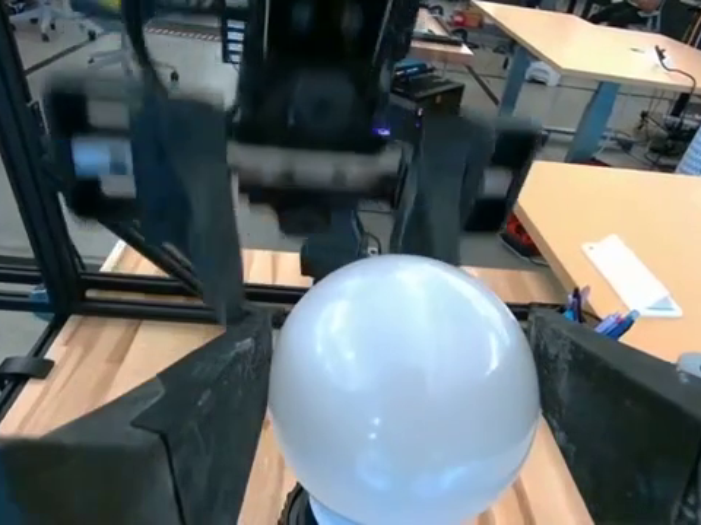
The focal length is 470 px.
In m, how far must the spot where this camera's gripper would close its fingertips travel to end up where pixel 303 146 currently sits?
0.082

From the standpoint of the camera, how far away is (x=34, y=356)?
0.569 metres

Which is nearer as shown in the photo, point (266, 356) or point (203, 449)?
point (203, 449)

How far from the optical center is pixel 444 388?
0.093 metres

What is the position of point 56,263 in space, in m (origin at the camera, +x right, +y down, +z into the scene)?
(-0.378, 0.001, 0.601)

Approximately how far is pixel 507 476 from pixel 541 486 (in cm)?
49.6

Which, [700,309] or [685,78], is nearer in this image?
[700,309]

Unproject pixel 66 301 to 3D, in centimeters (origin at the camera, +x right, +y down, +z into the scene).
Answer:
(-38.4, 5.2, 63.3)

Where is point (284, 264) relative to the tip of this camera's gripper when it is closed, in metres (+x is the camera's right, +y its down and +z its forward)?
(-0.116, -0.015, 0.642)

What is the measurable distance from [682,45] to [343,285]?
3.027m

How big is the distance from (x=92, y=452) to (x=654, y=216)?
1.055 m

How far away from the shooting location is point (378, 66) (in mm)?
158

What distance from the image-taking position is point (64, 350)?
0.587 meters

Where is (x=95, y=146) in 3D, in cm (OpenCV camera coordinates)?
(-7.7, -3.5, 14.1)

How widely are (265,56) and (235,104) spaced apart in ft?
0.061

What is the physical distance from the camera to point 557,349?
0.299 feet

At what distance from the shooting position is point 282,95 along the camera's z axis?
0.156 m

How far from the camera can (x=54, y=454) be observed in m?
0.042

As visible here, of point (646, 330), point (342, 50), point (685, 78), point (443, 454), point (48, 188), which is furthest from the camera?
point (685, 78)

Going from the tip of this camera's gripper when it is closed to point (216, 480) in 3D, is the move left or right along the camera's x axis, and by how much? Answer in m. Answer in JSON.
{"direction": "left", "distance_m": 0.032}

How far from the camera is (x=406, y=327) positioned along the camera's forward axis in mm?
98

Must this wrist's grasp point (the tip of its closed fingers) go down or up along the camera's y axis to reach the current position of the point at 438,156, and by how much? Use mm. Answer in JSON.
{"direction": "up", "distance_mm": 51}

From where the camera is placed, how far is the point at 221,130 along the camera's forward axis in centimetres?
14.2

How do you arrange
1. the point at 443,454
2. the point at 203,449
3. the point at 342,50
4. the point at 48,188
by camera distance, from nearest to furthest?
the point at 203,449, the point at 443,454, the point at 342,50, the point at 48,188

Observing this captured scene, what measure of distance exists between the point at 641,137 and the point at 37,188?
3.662m

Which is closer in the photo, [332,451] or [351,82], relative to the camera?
[332,451]

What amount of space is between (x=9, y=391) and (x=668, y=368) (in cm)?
64.8
